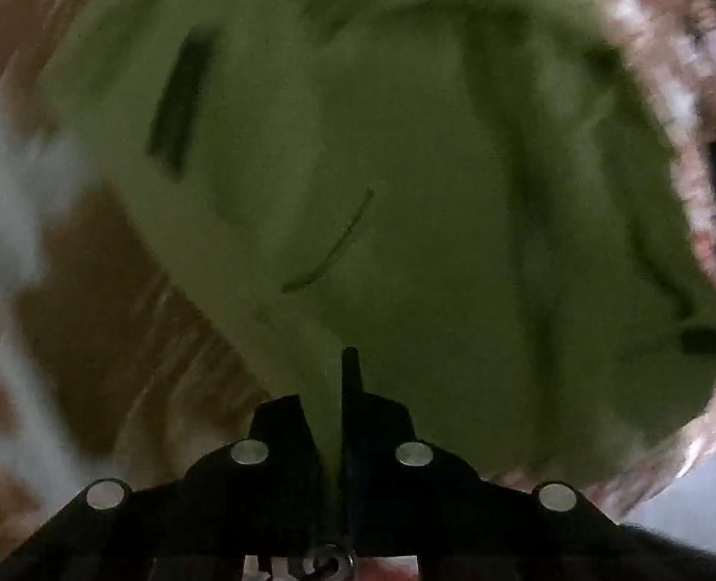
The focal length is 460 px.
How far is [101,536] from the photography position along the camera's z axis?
0.058 m

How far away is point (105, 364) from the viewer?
19.3 centimetres

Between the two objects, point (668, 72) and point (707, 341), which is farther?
point (668, 72)

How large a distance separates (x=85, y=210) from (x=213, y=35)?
4.61 inches

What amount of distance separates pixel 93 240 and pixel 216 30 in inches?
5.21

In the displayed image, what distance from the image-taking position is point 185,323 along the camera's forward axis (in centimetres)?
21.0

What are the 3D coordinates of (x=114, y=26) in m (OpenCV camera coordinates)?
(-0.133, -0.143, 0.196)

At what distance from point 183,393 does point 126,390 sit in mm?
28

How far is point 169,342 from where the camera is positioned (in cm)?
20.6

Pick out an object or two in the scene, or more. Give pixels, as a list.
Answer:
- large olive-green jacket (396,149)

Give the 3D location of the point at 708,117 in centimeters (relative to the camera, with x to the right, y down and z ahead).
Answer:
(72.1, -32.6, 68.5)

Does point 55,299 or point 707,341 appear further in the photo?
point 707,341

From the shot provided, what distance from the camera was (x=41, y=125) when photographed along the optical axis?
0.618 ft

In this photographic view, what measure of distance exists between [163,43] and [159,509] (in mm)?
229

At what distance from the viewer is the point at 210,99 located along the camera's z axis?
0.692ft

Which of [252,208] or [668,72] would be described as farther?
[668,72]

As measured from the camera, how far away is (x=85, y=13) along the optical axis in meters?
0.196

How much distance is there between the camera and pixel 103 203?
200 mm
